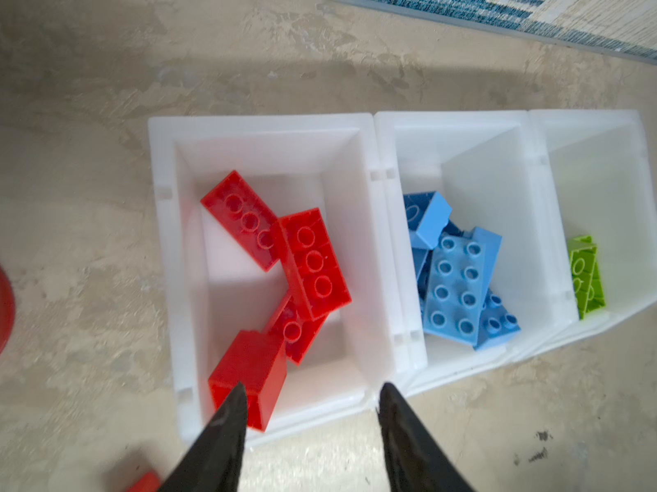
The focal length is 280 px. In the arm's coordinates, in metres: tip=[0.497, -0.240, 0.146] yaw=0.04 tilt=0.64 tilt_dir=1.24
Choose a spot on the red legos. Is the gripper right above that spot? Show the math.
Red legos: pixel (309, 259)
Spot straight below the gripper: (275, 340)
Offset right in the picture ≈ 0.020 m
Offset up in the picture ≈ 0.048 m
Picture right, in the arm's axes = (cos(yaw), sin(yaw)) = (cos(0.04), sin(0.04)) = (0.999, 0.040)
Picture up, in the arm's axes = (-sin(yaw), cos(yaw)) = (-0.040, 0.999)
Move = offset right × picture right + offset up × picture up = 0.020 × (0.999, 0.040) + 0.048 × (-0.040, 0.999) = (0.018, 0.049) m
Goal = tip + move = (0.497, -0.240) + (0.018, 0.049) = (0.515, -0.191) m
Distance to move = √(0.018² + 0.049²) = 0.052 m
Lined up (within 0.02 m)? 0.052 ≥ 0.02, so no
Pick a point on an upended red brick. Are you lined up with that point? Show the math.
Upended red brick: pixel (249, 374)
Spot straight below the gripper: (275, 340)
Offset right in the picture ≈ -0.017 m
Offset up in the picture ≈ -0.013 m
Picture right, in the arm's axes = (cos(yaw), sin(yaw)) = (cos(0.04), sin(0.04)) = (0.999, 0.040)
Picture up, in the arm's axes = (-sin(yaw), cos(yaw)) = (-0.040, 0.999)
Move = offset right × picture right + offset up × picture up = -0.017 × (0.999, 0.040) + (-0.013) × (-0.040, 0.999) = (-0.016, -0.014) m
Goal = tip + move = (0.497, -0.240) + (-0.016, -0.014) = (0.481, -0.254) m
Distance to move = √((-0.016)² + (-0.014)²) = 0.021 m
Lined up (within 0.02 m)? 0.021 ≥ 0.02, so no
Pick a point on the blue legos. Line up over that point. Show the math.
Blue legos: pixel (455, 281)
Spot straight below the gripper: (275, 340)
Offset right in the picture ≈ 0.113 m
Offset up in the picture ≈ 0.034 m
Picture right, in the arm's axes = (cos(yaw), sin(yaw)) = (cos(0.04), sin(0.04)) = (0.999, 0.040)
Picture up, in the arm's axes = (-sin(yaw), cos(yaw)) = (-0.040, 0.999)
Move = offset right × picture right + offset up × picture up = 0.113 × (0.999, 0.040) + 0.034 × (-0.040, 0.999) = (0.112, 0.038) m
Goal = tip + move = (0.497, -0.240) + (0.112, 0.038) = (0.609, -0.202) m
Distance to move = √(0.112² + 0.038²) = 0.118 m
Lined up before moving (within 0.02 m)? 0.118 ≥ 0.02, so no
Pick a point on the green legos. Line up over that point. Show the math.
Green legos: pixel (584, 273)
Spot straight below the gripper: (275, 340)
Offset right in the picture ≈ 0.257 m
Offset up in the picture ≈ 0.039 m
Picture right, in the arm's axes = (cos(yaw), sin(yaw)) = (cos(0.04), sin(0.04)) = (0.999, 0.040)
Picture up, in the arm's axes = (-sin(yaw), cos(yaw)) = (-0.040, 0.999)
Move = offset right × picture right + offset up × picture up = 0.257 × (0.999, 0.040) + 0.039 × (-0.040, 0.999) = (0.255, 0.049) m
Goal = tip + move = (0.497, -0.240) + (0.255, 0.049) = (0.752, -0.191) m
Distance to move = √(0.255² + 0.049²) = 0.260 m
Lined up before moving (within 0.02 m)? 0.260 ≥ 0.02, so no
